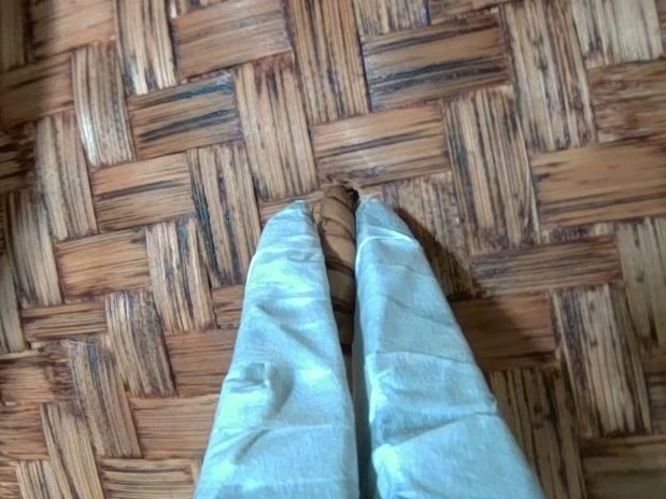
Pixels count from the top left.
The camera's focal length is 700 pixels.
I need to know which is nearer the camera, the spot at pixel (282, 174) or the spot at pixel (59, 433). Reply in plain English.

The spot at pixel (282, 174).

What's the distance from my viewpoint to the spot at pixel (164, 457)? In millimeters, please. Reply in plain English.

The spot at pixel (164, 457) sits about 177 mm away.

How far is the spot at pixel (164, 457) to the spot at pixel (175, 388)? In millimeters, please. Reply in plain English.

Best guess: 18 mm.

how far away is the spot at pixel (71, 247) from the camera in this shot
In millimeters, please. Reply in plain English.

Somewhere near 182 mm.

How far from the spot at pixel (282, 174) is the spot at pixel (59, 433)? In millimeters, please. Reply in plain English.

Estimated: 97 mm.

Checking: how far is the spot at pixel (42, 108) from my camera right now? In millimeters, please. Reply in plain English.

Estimated at 181 mm.

